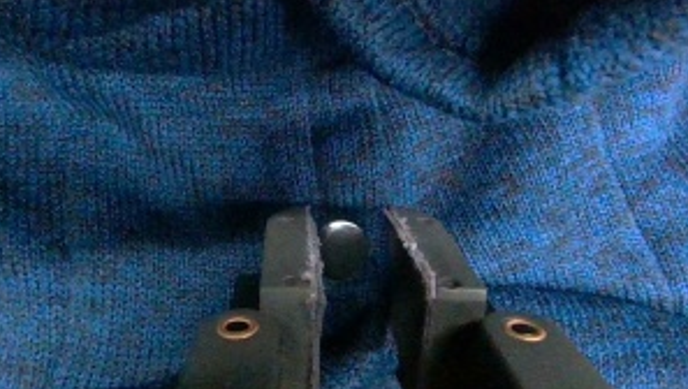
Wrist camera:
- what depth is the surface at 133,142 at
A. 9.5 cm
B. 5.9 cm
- A.
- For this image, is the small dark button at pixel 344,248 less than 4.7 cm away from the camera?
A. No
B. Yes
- A.
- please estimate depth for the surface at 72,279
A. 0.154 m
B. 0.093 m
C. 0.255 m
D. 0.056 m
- B.
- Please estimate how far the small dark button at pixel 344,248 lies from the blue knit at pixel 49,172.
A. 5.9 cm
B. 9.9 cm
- A.
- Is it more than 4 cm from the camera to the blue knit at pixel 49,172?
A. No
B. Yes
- B.
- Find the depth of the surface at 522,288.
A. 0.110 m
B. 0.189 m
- A.
